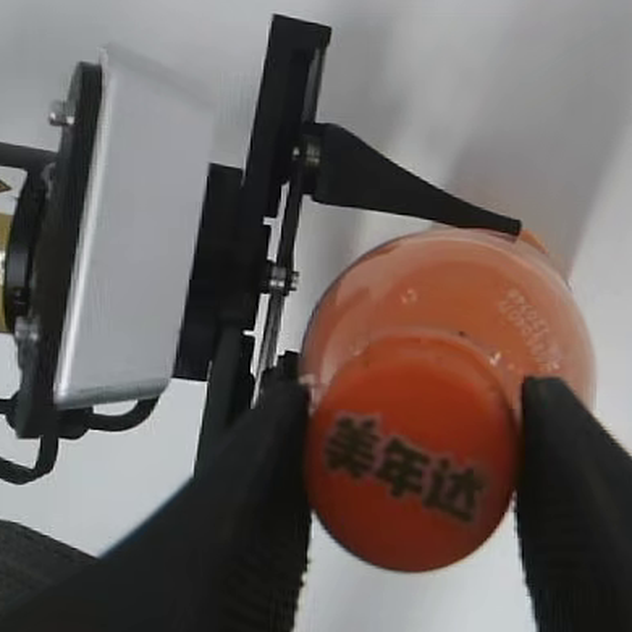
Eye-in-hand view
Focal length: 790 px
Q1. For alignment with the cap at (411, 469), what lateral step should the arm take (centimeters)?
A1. left 0.1 cm

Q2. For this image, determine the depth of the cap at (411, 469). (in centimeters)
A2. 10.3 cm

